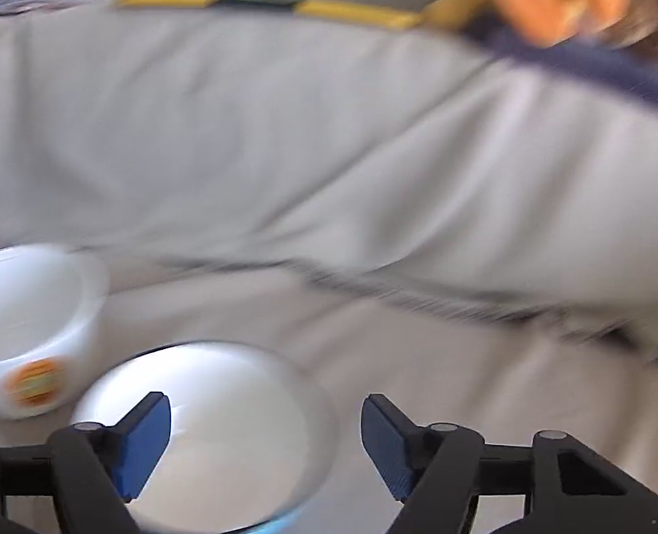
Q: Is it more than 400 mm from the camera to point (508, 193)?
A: Yes
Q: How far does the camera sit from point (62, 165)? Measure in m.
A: About 0.539 m
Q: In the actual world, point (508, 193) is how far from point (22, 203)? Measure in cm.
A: About 60.3 cm
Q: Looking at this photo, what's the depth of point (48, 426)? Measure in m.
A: About 0.329 m
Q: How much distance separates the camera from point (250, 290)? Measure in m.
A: About 0.501 m
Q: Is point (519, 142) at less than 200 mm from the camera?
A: No
